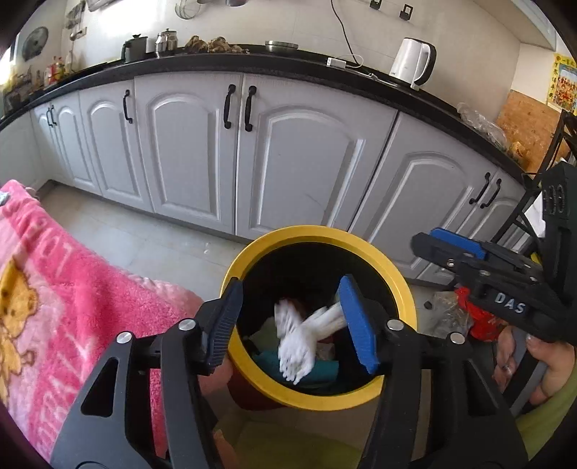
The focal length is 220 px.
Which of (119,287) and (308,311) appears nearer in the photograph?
(119,287)

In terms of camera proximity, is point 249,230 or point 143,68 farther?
point 249,230

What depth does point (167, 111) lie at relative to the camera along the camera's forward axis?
1.760ft

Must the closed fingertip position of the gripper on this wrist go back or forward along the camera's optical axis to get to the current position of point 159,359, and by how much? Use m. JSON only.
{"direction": "back", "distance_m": 0.065}

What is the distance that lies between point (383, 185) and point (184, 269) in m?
0.794

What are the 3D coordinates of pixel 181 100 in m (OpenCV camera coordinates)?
(-0.311, -0.373, 0.511)

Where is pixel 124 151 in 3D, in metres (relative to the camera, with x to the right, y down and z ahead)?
(-0.650, -0.308, 0.661)

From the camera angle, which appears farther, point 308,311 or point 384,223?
point 384,223

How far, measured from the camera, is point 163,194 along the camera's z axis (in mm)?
782

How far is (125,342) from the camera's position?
2.47 inches

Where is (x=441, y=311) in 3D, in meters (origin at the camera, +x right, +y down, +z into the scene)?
(0.655, 0.350, 0.737)

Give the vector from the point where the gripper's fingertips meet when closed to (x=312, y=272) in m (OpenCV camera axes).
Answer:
(0.043, 0.043, 0.272)

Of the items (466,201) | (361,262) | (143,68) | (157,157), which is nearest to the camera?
(361,262)

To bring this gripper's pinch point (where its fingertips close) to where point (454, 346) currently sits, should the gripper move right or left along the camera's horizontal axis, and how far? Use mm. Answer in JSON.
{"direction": "right", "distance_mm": 65}

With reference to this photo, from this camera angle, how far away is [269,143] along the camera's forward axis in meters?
0.574

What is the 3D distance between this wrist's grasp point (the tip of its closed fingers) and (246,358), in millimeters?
135

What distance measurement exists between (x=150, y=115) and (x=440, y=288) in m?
1.392

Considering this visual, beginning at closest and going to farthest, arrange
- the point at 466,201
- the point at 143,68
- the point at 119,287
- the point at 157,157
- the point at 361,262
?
the point at 119,287 → the point at 361,262 → the point at 143,68 → the point at 466,201 → the point at 157,157

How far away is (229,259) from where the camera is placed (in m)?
0.901

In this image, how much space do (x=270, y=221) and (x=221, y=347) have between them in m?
0.701

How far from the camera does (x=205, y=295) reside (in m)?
0.774

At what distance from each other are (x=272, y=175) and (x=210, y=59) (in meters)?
0.384

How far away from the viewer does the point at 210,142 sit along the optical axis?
59.9cm

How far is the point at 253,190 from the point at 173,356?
26.08 inches

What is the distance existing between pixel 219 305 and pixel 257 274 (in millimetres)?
242

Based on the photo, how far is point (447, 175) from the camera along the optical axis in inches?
20.29

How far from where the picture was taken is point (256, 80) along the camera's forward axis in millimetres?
456
